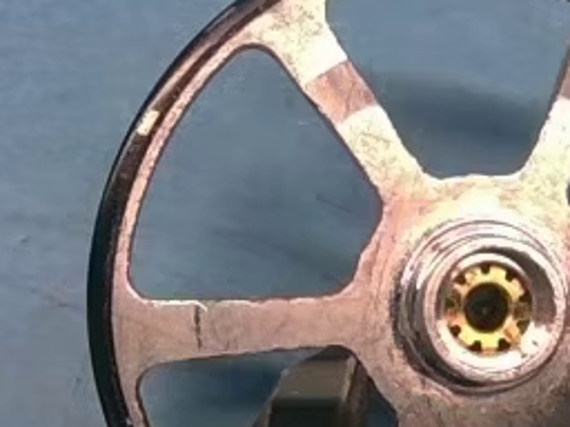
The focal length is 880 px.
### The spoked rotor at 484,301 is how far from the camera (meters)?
Roughly 0.093 m

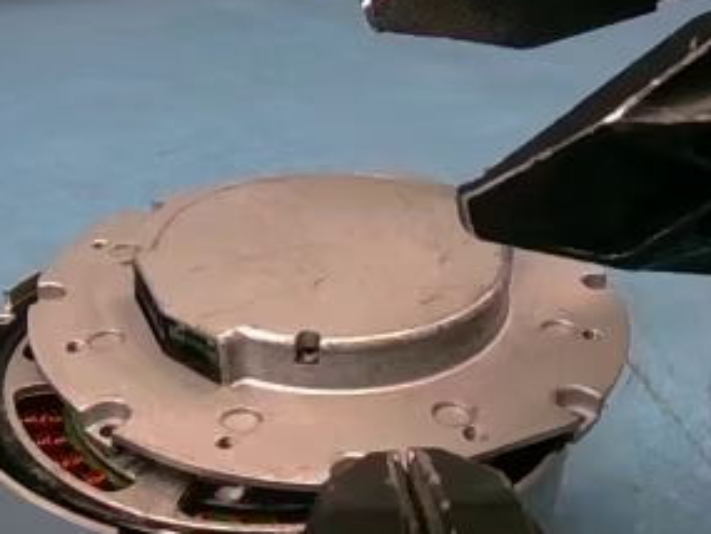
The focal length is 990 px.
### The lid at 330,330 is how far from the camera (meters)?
Roughly 0.122 m

